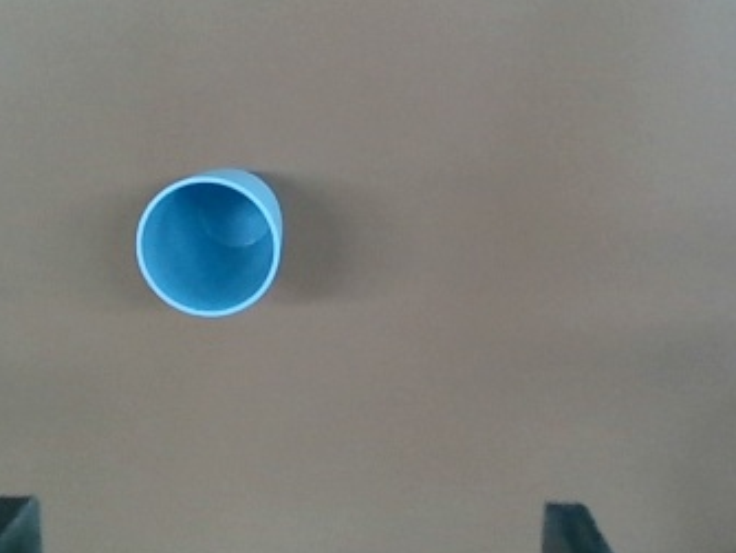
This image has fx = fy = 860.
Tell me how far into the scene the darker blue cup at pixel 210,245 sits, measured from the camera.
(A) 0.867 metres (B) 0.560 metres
B
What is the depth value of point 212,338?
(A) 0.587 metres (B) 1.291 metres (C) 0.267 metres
A
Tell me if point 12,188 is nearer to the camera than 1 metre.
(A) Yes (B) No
A
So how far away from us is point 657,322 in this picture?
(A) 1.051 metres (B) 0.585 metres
B
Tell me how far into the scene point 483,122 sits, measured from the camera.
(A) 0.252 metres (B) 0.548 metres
B
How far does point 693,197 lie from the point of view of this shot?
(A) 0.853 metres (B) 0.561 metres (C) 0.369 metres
B
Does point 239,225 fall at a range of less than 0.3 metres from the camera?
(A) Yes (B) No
B
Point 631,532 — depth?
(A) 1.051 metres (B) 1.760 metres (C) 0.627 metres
C
